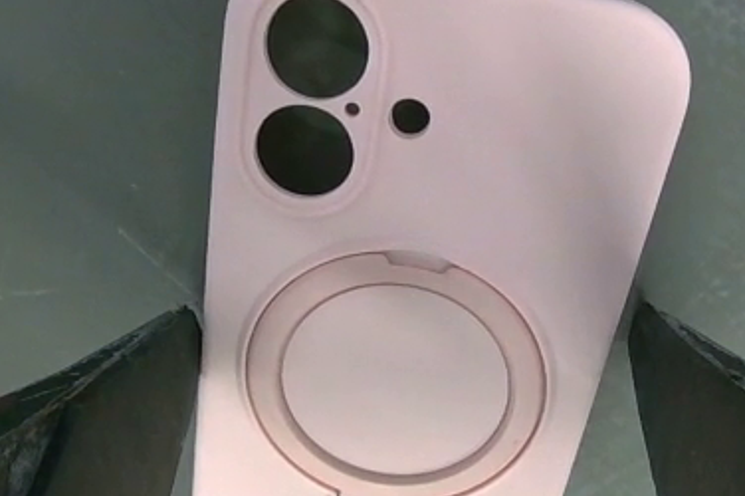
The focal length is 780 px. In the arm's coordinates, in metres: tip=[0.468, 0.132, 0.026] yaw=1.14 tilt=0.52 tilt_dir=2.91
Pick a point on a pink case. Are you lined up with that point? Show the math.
Pink case: at (411, 324)
Spot straight below the gripper: (416, 326)
Error right in the image ≈ 0.001 m
Error up in the image ≈ 0.004 m
Image right, in the arm's axes = (cos(yaw), sin(yaw)) = (cos(1.14), sin(1.14)) = (0.418, 0.909)
Image up, in the arm's axes = (-sin(yaw), cos(yaw)) = (-0.909, 0.418)
Move = error right * image right + error up * image up = 0.001 * (0.418, 0.909) + 0.004 * (-0.909, 0.418) = (-0.003, 0.003) m
New position = tip + move = (0.468, 0.132) + (-0.003, 0.003) = (0.465, 0.135) m
Length of the move = sqrt((-0.003)^2 + 0.003^2) = 0.004 m
Lined up (within 0.02 m)? 0.004 < 0.02, so yes
